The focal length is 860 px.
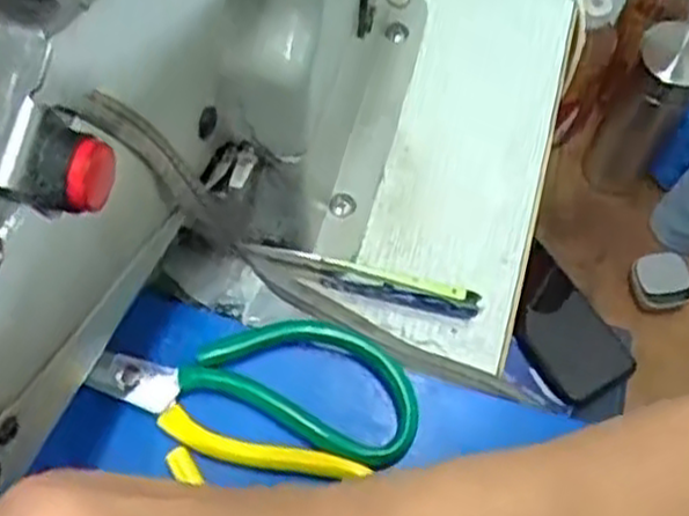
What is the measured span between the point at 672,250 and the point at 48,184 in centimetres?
77.8

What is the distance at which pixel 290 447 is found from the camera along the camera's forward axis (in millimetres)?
370

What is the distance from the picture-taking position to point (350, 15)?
0.386 m

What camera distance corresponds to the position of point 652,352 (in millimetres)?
817

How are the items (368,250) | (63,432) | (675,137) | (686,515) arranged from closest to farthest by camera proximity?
(686,515)
(63,432)
(368,250)
(675,137)

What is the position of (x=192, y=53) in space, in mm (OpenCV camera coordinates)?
(-53, -72, 307)

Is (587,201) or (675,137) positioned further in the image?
(587,201)

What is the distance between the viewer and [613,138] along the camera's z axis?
2.656 feet

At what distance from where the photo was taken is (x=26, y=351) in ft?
0.835

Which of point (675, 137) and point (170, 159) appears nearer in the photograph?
point (170, 159)

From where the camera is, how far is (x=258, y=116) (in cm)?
33.0

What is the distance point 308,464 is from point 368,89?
215 millimetres

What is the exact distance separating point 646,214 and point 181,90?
0.666 metres

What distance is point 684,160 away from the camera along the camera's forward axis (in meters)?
0.812

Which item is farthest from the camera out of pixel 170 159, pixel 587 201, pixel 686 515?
pixel 587 201

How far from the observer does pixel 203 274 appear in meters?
0.426

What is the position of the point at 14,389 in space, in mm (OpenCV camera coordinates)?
(-96, 38, 252)

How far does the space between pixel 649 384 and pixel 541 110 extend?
40.0 centimetres

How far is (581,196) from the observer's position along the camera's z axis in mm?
884

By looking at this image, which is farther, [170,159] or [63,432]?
[63,432]

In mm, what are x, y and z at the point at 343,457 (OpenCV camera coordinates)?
(0, 85, 365)

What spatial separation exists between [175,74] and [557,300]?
76.5cm

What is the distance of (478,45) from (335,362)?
0.260 m
